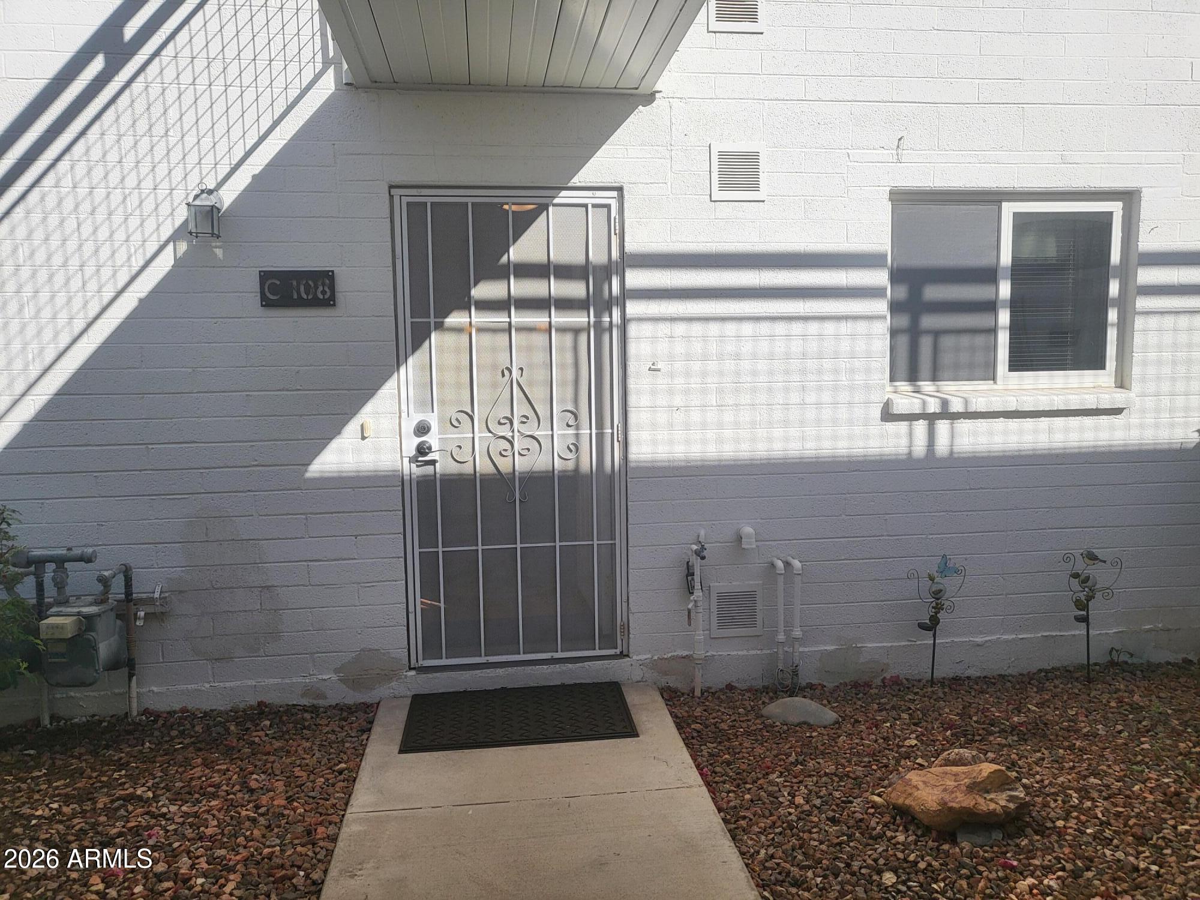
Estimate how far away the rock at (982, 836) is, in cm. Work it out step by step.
Opposite edges: (956, 834), (1003, 836)
Real size: about 15.2 cm
Size in the image = sqrt((1003 - 956)^2 + (836 - 834)^2) = 47 px
Focal length: about 900 px
Distance = focal length * real size / size in the image = 900 * 15.2 / 47 = 291.1 cm
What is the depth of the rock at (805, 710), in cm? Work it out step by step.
Opposite edges: (761, 711), (838, 716)
Real size: about 31.9 cm
Size in the image = sqrt((838 - 761)^2 + (716 - 711)^2) = 77 px
Distance = focal length * real size / size in the image = 900 * 31.9 / 77 = 372.9 cm
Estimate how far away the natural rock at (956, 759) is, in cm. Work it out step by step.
Opposite edges: (934, 762), (985, 760)
Real size: about 18.5 cm
Size in the image = sqrt((985 - 934)^2 + (762 - 760)^2) = 51 px
Distance = focal length * real size / size in the image = 900 * 18.5 / 51 = 326.5 cm
